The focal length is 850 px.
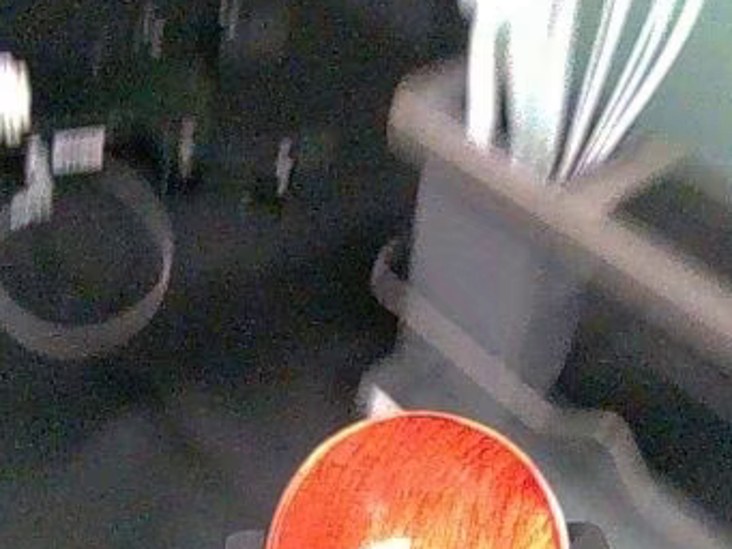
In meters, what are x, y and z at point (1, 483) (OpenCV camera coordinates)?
(-0.153, 0.088, 0.354)

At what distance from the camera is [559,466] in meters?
0.37

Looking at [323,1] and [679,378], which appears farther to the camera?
[323,1]

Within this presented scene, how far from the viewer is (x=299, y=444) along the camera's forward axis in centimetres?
37.8

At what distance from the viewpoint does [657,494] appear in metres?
0.36

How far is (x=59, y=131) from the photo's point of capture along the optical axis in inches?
13.64

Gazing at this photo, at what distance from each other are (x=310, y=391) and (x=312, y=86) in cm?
29.0

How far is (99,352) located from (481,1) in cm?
25.5

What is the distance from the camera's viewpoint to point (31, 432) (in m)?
0.37

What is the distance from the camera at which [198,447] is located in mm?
374

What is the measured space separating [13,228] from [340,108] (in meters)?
0.24

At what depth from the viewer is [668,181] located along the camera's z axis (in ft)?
0.88

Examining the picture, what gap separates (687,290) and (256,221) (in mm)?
301

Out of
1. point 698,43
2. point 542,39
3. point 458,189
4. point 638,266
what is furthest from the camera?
point 698,43

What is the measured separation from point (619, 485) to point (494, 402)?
0.255ft

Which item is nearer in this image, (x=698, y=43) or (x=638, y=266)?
(x=638, y=266)

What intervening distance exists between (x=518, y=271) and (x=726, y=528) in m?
0.17

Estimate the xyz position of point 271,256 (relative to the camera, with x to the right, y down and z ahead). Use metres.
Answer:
(-0.052, -0.010, 0.466)

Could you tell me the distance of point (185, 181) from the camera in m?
0.36

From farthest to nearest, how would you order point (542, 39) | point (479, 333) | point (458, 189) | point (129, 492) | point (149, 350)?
point (149, 350) → point (129, 492) → point (479, 333) → point (458, 189) → point (542, 39)

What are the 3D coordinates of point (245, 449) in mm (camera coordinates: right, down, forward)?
(-53, 77, 374)

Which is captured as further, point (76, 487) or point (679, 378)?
point (679, 378)

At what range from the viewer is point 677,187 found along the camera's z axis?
0.27 m
